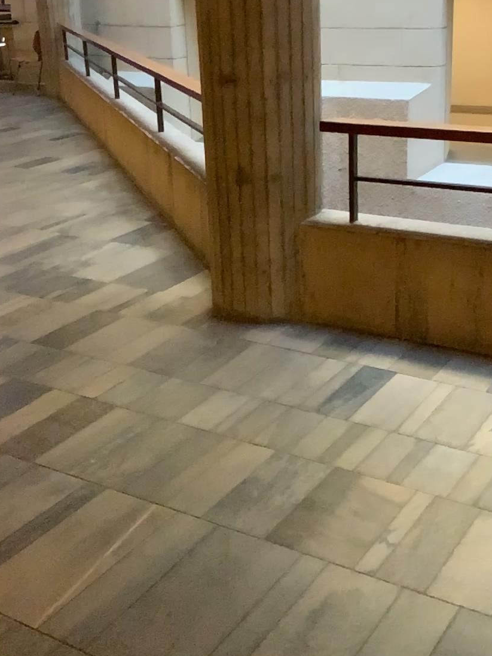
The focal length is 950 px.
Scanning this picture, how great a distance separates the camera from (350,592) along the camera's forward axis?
2.57 meters

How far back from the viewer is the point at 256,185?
4.11 meters

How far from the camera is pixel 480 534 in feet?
9.11

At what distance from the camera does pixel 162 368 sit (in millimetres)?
3939

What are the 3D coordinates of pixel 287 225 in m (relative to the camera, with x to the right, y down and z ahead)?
(0.18, -0.45, 4.18)

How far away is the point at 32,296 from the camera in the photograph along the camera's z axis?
4.78m

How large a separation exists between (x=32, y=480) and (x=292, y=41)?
206 cm

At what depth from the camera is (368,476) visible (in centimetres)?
310

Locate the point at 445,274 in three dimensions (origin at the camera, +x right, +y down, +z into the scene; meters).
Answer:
(0.83, -0.22, 3.95)

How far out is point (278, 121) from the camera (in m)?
4.00

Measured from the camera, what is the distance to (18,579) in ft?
8.77

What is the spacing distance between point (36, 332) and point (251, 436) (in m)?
1.41

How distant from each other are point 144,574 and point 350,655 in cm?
63

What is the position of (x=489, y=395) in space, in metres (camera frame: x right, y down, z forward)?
(0.91, 0.25, 3.60)

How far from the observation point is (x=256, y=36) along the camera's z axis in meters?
3.87
